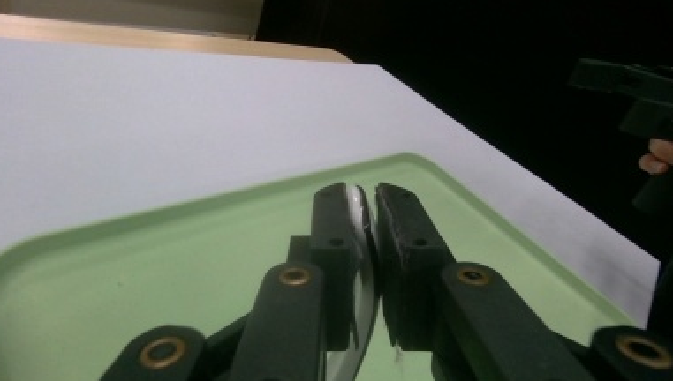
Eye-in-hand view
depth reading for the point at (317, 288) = 6.8 cm.
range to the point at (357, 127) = 43.8 cm.
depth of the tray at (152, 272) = 19.5 cm.
